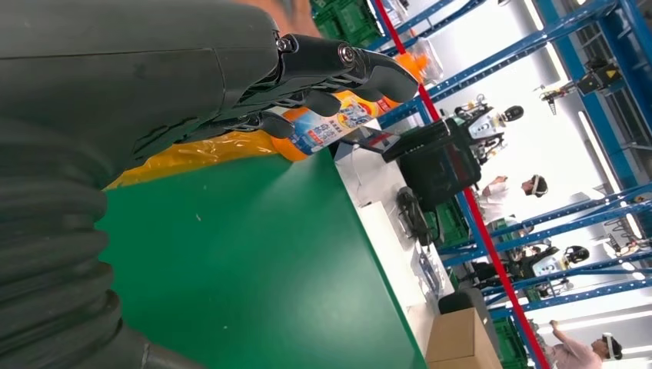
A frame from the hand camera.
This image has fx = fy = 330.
Operator: what is distance of the spot at (157, 334) to the camera
Tell me briefly.
Robot: Depth: 28.4 centimetres.
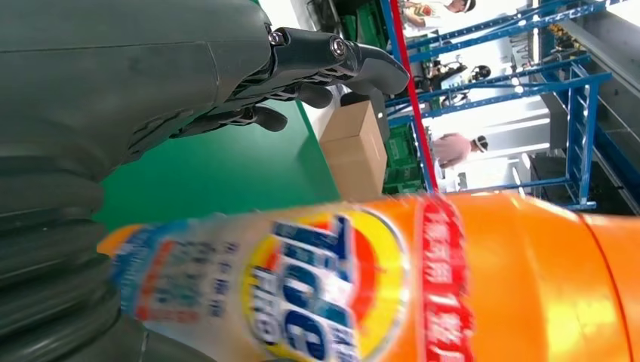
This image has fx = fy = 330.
Operator: what is distance of the spot at (146, 217) to the camera
Tell me briefly.
Robot: Depth: 36.8 centimetres.
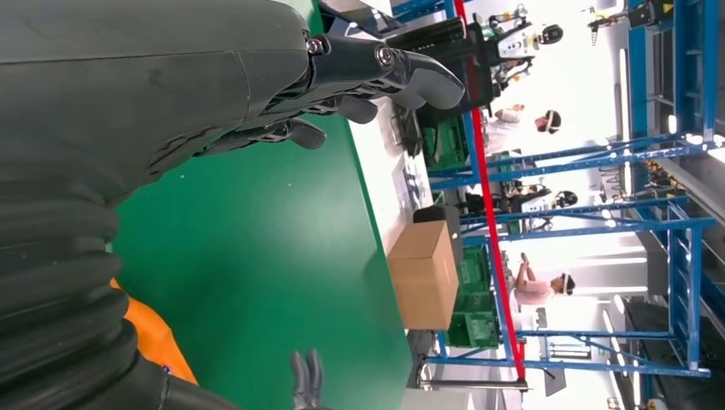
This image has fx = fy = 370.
Operator: what is distance of the spot at (174, 178) to the camera
Tell me briefly.
Robot: Depth: 38.2 centimetres.
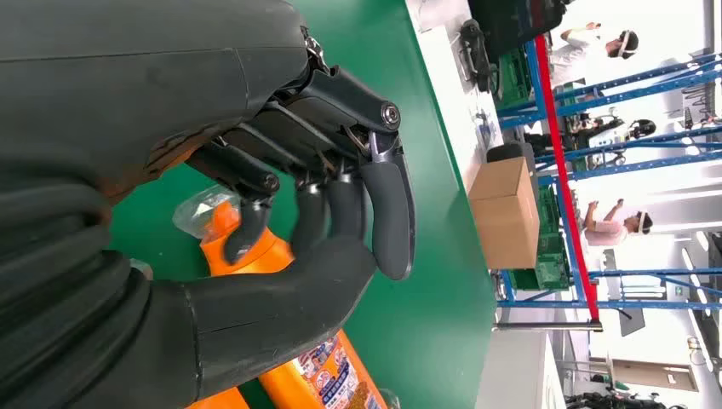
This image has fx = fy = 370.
Operator: what is distance of the spot at (127, 219) to the camera
Tell me briefly.
Robot: Depth: 22.7 centimetres.
